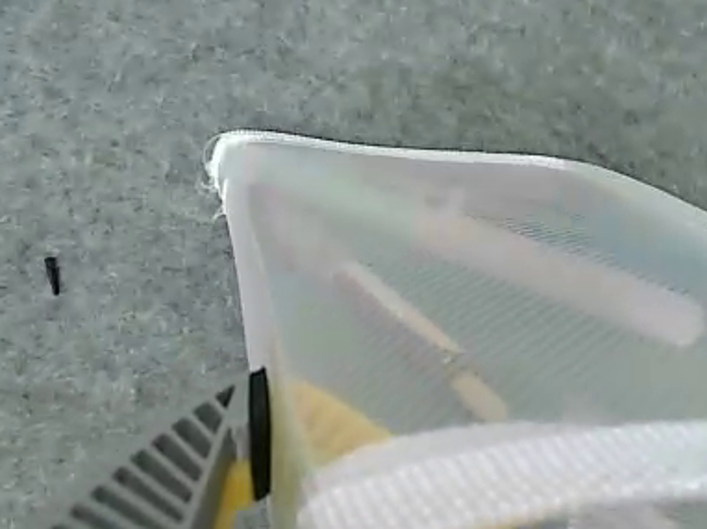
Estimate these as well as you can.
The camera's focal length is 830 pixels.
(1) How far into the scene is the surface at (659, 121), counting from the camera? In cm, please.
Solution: roughly 36.8 cm
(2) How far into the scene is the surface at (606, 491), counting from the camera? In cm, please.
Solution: roughly 9.7 cm
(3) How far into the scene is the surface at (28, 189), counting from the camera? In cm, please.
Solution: roughly 28.1 cm
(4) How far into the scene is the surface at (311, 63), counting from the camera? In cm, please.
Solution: roughly 32.0 cm
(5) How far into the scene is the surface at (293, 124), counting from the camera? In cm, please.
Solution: roughly 31.4 cm
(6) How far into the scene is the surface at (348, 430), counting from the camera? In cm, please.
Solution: roughly 11.2 cm
